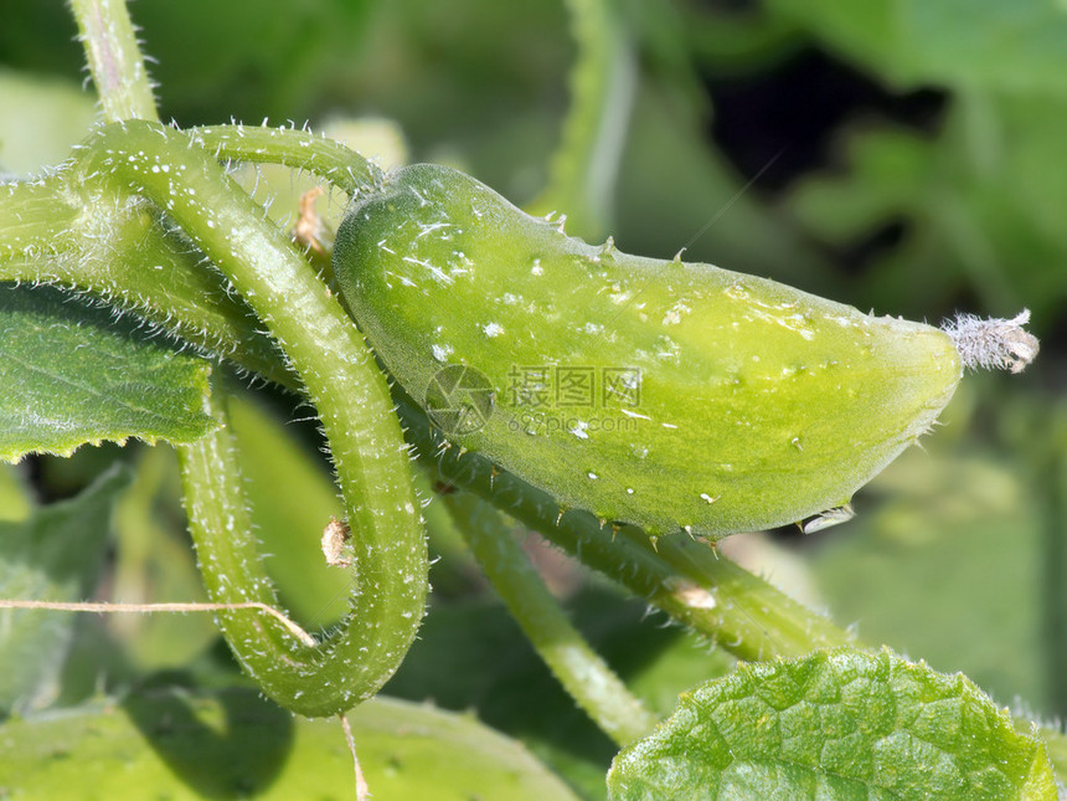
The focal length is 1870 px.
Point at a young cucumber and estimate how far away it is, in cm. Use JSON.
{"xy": [632, 364], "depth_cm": 16.5}
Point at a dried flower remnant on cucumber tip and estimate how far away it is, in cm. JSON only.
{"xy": [993, 342], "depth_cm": 17.2}
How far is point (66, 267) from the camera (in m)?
0.180
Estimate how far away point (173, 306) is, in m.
0.185
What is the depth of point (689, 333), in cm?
16.5
